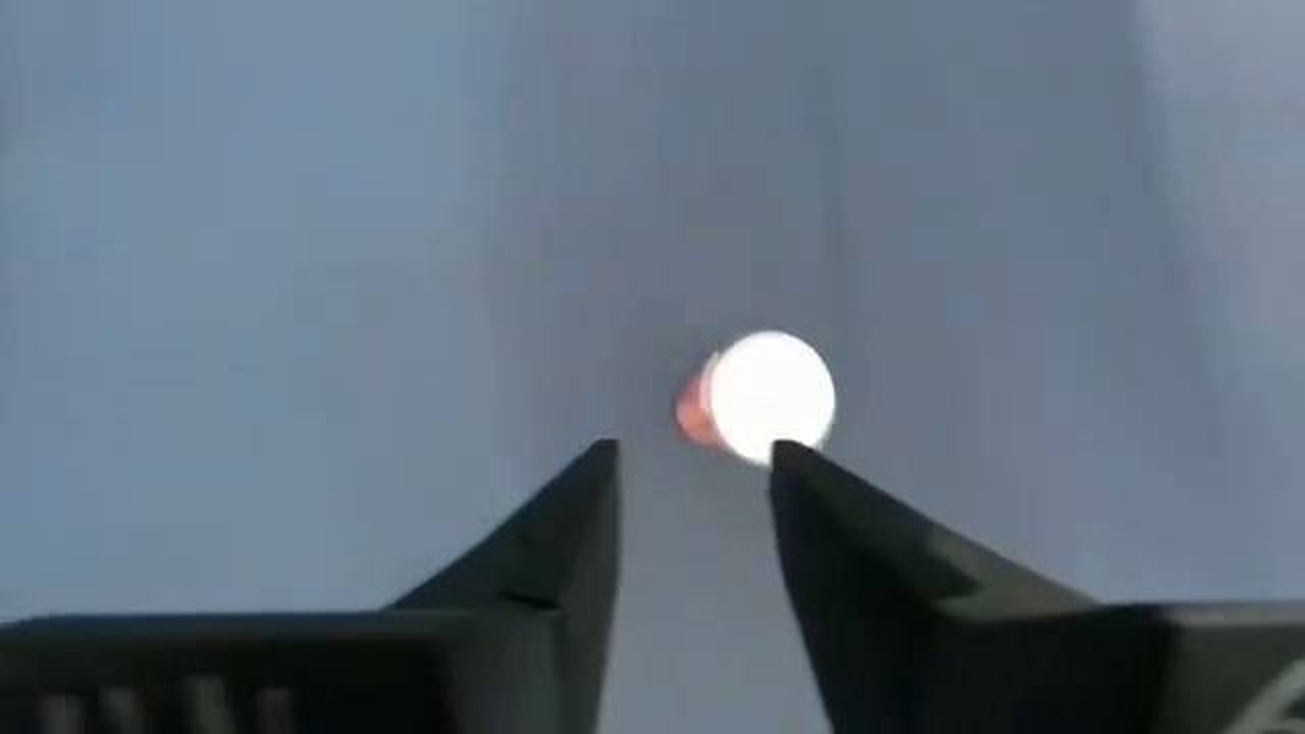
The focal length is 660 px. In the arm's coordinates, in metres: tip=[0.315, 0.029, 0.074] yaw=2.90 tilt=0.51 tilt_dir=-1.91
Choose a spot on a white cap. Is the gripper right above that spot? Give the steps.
White cap: pixel (765, 398)
Where the gripper would land: (669, 469)
Error right in the image ≈ 0.014 m
Error up in the image ≈ 0.015 m
Image right, in the arm's axes = (cos(yaw), sin(yaw)) = (cos(2.90), sin(2.90)) = (-0.971, 0.239)
Image up, in the arm's axes = (-sin(yaw), cos(yaw)) = (-0.239, -0.971)
Move = error right · image right + error up · image up = 0.014 · (-0.971, 0.239) + 0.015 · (-0.239, -0.971) = (-0.017, -0.011) m
Goal = tip + move = (0.315, 0.029) + (-0.017, -0.011) = (0.298, 0.018) m
Distance to move = √((-0.017)² + (-0.011)²) = 0.02025 m
Lined up (within 0.02 m)? 0.02025 ≥ 0.02, so no
